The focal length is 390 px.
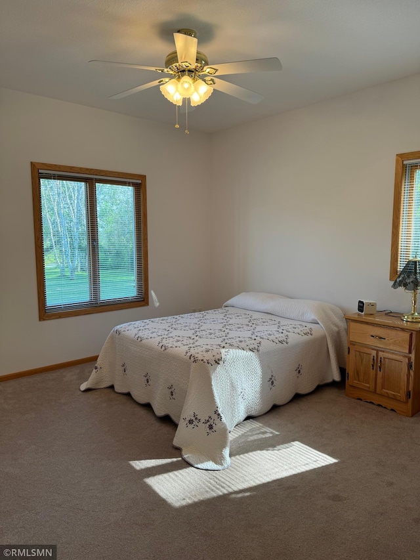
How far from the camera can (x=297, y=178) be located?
13.5 feet

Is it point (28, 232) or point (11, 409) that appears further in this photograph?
point (28, 232)

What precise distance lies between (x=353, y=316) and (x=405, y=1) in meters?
2.11

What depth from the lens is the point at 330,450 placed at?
2.45 metres

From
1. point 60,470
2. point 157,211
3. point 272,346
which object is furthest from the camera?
point 157,211

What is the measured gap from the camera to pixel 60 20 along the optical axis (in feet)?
7.67

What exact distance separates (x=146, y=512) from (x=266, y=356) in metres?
1.37

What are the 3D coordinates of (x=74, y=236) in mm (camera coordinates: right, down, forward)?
(-1380, -441, 3994)

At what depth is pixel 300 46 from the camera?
106 inches

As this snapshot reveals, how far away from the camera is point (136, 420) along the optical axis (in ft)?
9.42

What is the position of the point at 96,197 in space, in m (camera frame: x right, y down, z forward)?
(-1.19, -0.86, 4.12)

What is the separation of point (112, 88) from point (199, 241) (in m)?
2.15

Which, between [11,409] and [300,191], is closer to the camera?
[11,409]

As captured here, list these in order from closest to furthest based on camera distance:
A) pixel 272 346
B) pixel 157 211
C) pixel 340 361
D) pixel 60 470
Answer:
pixel 60 470, pixel 272 346, pixel 340 361, pixel 157 211

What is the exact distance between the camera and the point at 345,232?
147 inches

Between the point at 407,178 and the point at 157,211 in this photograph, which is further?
the point at 157,211

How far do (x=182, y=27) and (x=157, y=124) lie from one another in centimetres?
211

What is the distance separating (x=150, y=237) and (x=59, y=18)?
247cm

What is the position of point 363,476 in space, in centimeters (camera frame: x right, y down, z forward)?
(85, 109, 218)

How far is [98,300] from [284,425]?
7.89 ft

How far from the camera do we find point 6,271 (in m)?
3.58

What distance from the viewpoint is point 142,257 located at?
450 cm

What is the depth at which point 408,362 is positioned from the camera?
286 cm
